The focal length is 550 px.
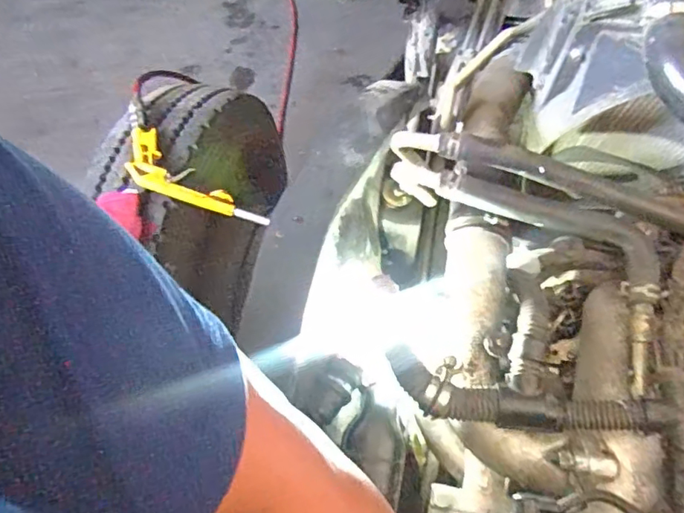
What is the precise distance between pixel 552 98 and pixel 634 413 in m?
0.469

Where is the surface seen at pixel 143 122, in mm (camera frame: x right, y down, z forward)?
(-295, -200, 818)

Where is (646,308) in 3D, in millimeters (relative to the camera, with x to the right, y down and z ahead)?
(269, 46, 485)

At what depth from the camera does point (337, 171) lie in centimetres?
60.6

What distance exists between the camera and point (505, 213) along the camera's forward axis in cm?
52.9

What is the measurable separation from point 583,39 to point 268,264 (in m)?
0.452

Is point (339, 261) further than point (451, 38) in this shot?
No

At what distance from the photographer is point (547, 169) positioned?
526mm

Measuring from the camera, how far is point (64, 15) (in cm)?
179.5

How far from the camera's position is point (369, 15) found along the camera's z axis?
1.731 metres

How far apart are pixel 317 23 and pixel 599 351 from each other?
1.554 metres

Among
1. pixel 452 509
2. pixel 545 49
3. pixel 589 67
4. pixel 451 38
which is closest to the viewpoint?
pixel 452 509

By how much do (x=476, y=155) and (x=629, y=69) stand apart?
246 millimetres

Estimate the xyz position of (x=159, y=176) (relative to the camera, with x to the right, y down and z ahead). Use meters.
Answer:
(-0.248, -0.109, 0.747)

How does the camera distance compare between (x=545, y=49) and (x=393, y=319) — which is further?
(x=545, y=49)

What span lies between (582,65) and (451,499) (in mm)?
524

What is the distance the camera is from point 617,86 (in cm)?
64.5

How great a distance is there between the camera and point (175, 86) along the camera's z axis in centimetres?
91.7

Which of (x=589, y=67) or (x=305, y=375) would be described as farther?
(x=589, y=67)

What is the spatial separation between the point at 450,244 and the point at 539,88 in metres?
0.346

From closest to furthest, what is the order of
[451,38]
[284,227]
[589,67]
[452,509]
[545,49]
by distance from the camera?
[452,509] → [284,227] → [589,67] → [545,49] → [451,38]

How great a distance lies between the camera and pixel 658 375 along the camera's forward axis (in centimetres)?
45.4

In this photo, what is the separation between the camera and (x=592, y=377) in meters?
0.506
